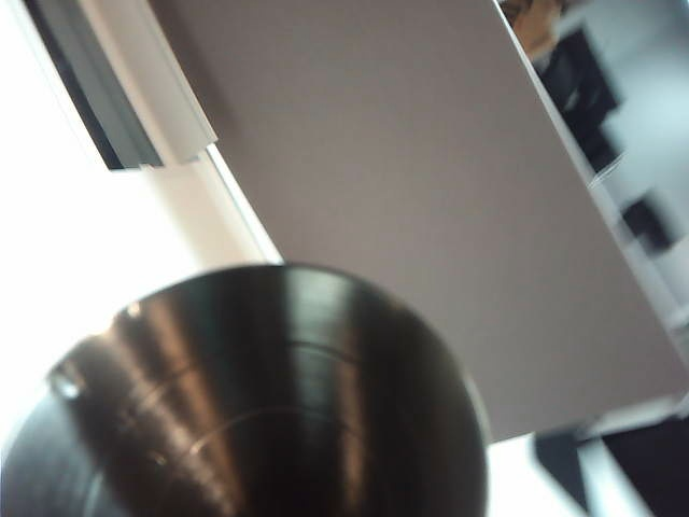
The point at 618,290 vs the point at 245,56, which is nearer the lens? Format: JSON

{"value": "point at 618,290"}

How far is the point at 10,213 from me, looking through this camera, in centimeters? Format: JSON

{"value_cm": 36.2}

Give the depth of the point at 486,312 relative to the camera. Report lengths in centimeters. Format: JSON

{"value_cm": 46.6}

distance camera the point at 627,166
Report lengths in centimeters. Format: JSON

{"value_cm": 338.4}

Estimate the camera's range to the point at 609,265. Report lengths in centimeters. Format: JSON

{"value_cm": 41.6}

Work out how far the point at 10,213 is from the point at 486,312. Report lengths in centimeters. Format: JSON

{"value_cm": 40.3}

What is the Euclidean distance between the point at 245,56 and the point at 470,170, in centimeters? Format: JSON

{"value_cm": 25.8}

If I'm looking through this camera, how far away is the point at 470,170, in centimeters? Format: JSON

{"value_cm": 43.9}

